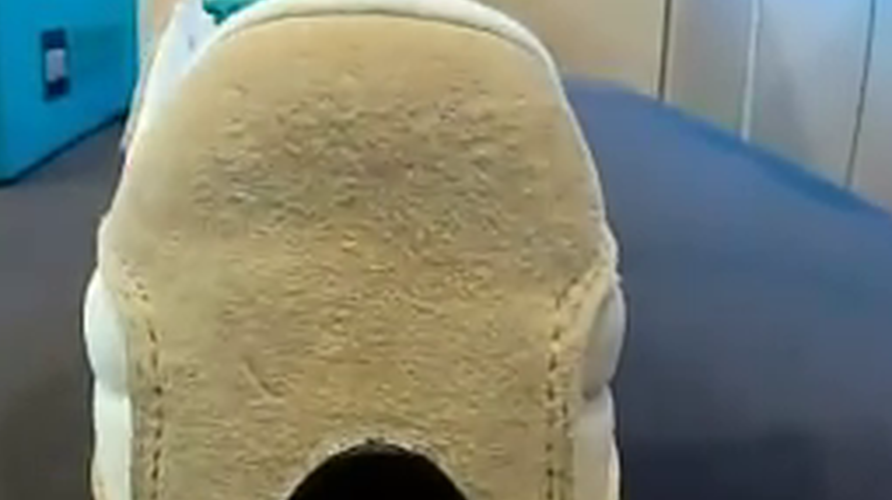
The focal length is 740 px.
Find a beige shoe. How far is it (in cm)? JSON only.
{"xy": [358, 253], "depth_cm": 8.0}
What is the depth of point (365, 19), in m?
0.08
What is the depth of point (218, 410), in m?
0.08
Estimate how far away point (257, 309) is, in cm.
8.0
